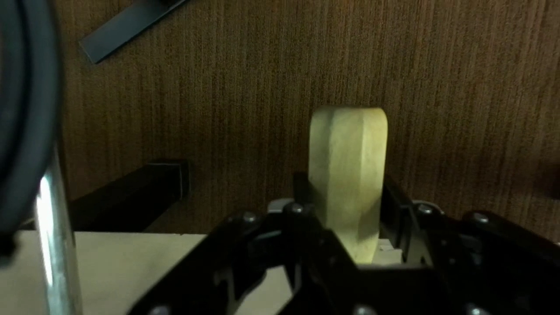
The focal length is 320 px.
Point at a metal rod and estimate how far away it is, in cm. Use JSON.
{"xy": [56, 245], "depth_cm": 16.0}
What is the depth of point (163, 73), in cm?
95.5
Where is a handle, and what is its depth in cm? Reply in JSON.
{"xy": [348, 153], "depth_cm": 13.1}
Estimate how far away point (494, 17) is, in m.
0.906
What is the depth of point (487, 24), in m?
0.910
